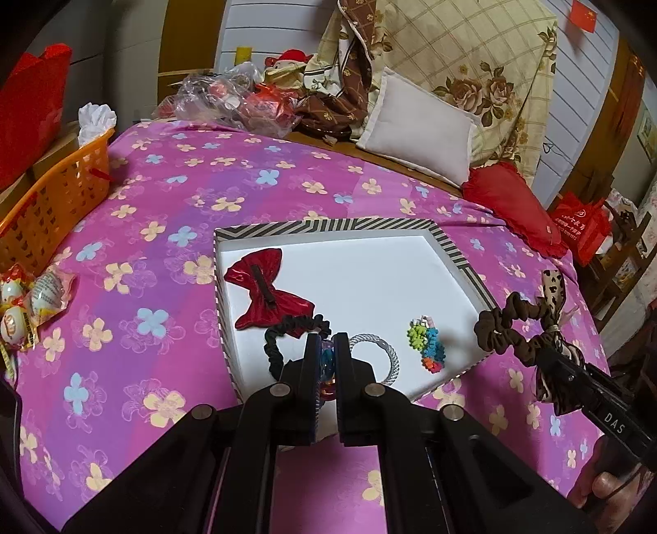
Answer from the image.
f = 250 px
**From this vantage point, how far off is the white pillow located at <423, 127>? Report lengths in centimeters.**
69.7 cm

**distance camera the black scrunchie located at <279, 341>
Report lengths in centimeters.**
22.9 cm

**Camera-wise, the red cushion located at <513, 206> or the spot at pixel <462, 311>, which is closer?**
the spot at pixel <462, 311>

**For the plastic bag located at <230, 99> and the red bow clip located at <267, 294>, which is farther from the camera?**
the plastic bag

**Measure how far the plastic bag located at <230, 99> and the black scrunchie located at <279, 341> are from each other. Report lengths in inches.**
30.9 in

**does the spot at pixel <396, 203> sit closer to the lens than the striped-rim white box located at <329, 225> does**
no

